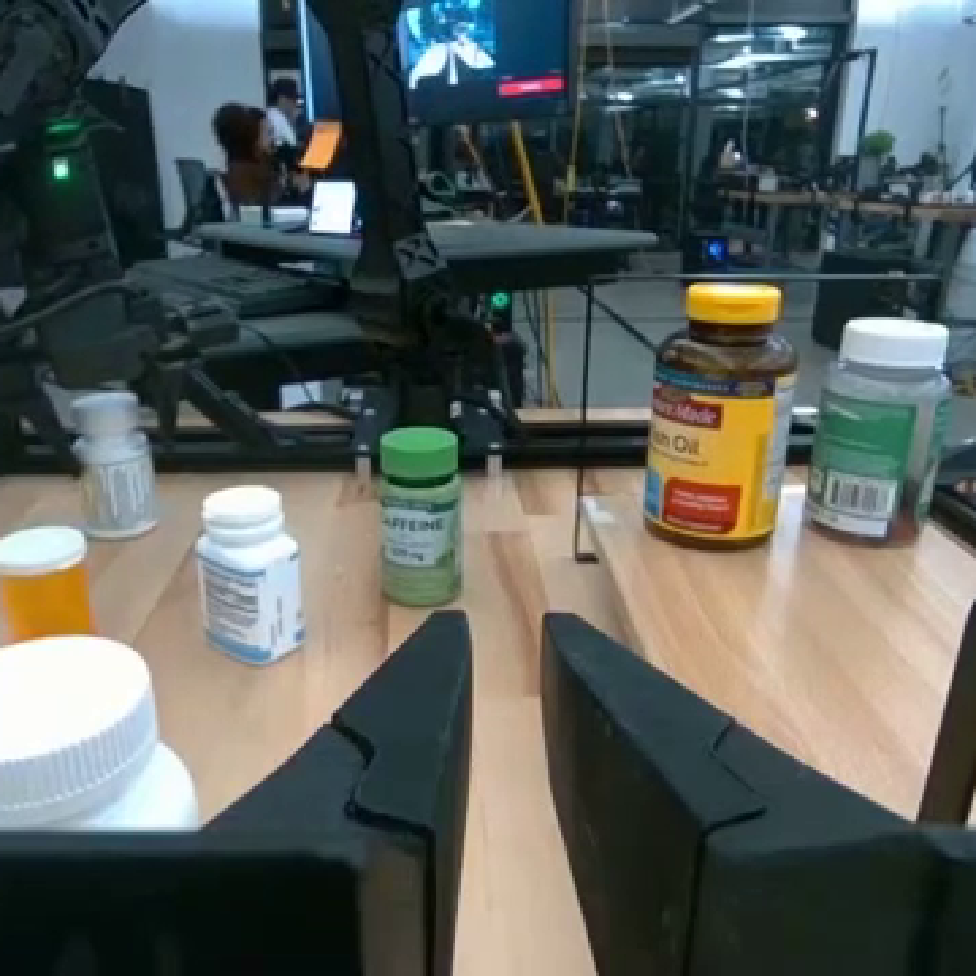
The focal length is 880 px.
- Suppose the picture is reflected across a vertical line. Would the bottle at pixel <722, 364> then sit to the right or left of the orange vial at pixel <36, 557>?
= left
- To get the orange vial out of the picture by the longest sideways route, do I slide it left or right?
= right
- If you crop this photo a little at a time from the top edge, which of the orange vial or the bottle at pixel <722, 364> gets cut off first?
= the bottle
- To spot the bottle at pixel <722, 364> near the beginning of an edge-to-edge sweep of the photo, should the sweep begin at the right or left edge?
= right
